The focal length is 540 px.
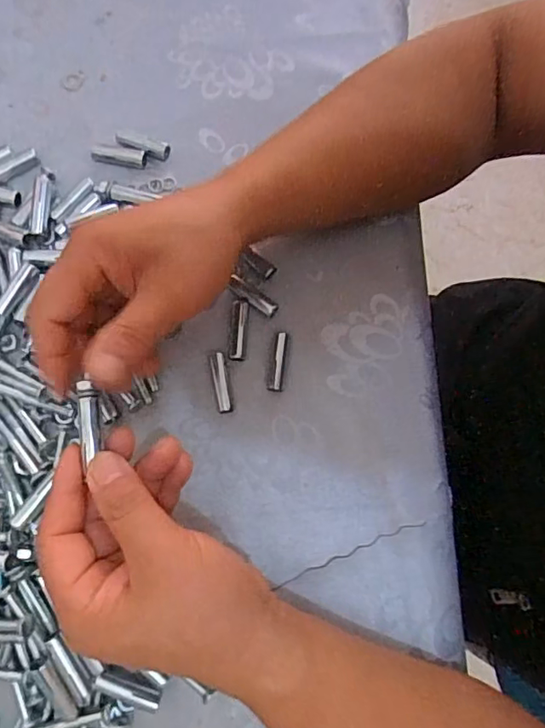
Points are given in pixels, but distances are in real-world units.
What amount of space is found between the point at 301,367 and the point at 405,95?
179 mm

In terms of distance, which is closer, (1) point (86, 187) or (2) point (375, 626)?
(2) point (375, 626)

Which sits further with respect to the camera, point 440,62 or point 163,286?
point 440,62

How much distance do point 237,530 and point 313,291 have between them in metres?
0.167

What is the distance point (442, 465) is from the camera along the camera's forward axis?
34.9 centimetres

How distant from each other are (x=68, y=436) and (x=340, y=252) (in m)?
0.221

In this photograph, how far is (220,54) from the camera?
1.389 ft

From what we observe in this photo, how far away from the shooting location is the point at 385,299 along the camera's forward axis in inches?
14.74

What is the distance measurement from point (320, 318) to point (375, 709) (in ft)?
0.744

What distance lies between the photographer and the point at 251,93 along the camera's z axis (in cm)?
41.4

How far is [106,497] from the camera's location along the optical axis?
25.2cm

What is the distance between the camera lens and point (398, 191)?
1.191ft

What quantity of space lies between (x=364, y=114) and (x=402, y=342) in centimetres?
14.6

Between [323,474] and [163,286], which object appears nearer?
[163,286]

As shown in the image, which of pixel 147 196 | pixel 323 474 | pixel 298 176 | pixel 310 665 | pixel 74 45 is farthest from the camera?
pixel 74 45

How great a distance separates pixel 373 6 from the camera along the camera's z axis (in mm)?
435

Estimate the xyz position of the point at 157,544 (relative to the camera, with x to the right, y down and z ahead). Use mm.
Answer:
(-51, 80, 239)

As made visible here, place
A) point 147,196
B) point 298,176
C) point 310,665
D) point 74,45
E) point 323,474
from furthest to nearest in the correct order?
point 74,45 → point 147,196 → point 323,474 → point 298,176 → point 310,665

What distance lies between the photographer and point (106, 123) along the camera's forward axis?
403mm

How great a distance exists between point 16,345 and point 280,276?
0.611ft

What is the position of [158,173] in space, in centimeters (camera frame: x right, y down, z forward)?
(-8.4, -14.0, 39.5)

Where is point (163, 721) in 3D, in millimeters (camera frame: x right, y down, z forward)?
(-64, 210, 315)

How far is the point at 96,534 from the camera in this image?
10.63 inches
